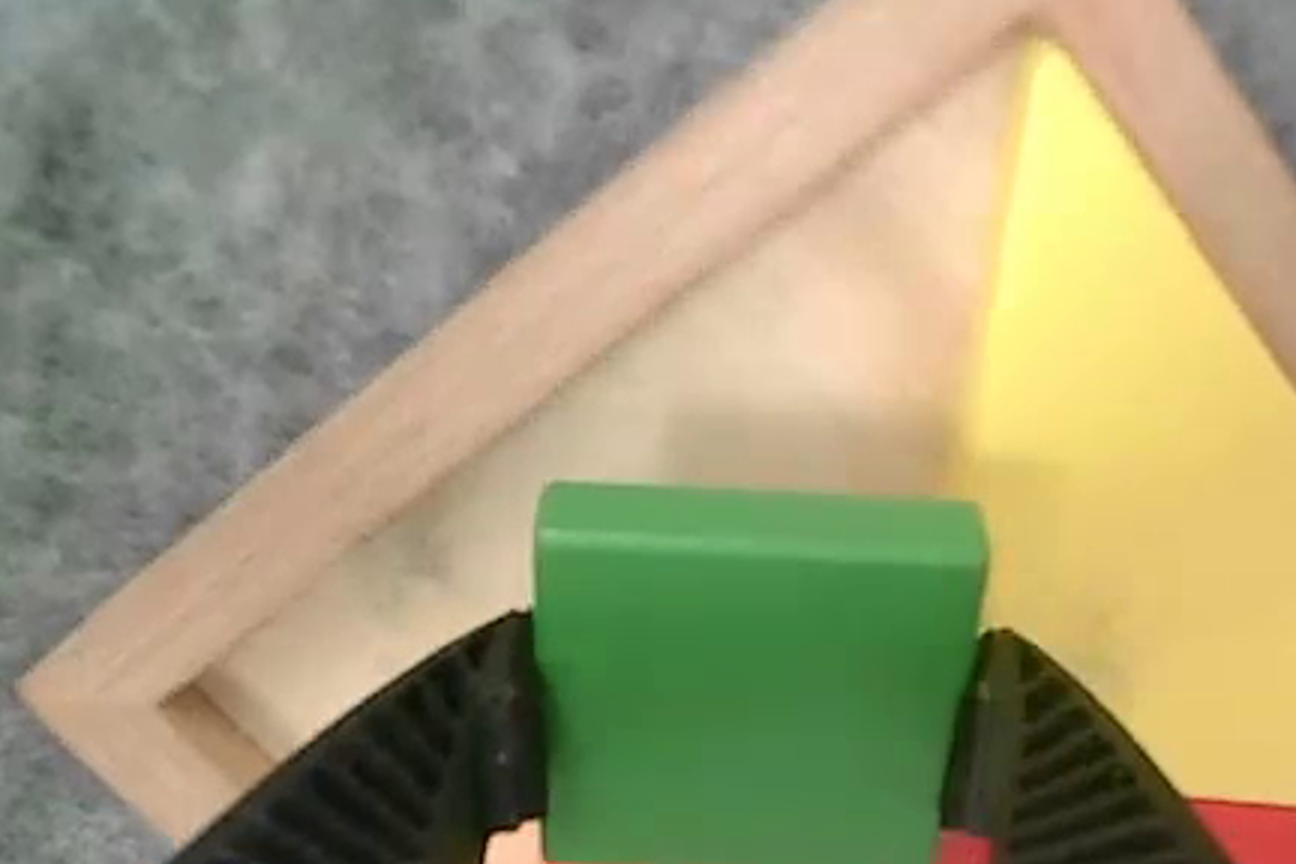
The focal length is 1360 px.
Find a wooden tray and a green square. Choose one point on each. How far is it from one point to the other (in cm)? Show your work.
Wooden tray: at (751, 316), depth ≈ 13.3 cm
Green square: at (757, 655), depth ≈ 11.7 cm
Gap across the image ≈ 3.1 cm
Depth gap = 13.3 − 11.7 = 1.6 cm
Straight-line distance = √(gap across the image² + depth gap²) = √(3.1² + 1.6²) = 3.5 cm
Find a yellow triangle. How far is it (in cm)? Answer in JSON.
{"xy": [1198, 556], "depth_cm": 13.6}
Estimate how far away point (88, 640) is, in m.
0.141
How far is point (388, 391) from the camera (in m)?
0.130
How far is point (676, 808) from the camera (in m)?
0.125
